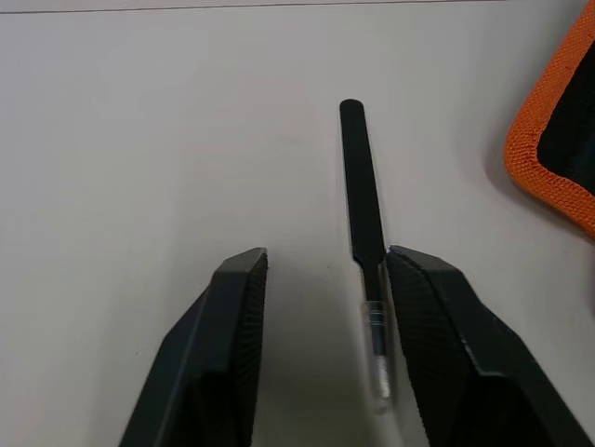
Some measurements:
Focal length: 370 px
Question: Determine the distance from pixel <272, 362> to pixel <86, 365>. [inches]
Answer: Around 1.8 inches.

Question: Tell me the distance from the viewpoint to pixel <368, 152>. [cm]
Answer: Around 12.1 centimetres.

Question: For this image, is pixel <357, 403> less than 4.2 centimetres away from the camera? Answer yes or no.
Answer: No.

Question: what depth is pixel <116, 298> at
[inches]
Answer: Around 3.9 inches.

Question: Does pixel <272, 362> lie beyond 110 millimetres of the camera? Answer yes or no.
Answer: No.

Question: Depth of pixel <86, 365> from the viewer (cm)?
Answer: Around 9.0 centimetres.

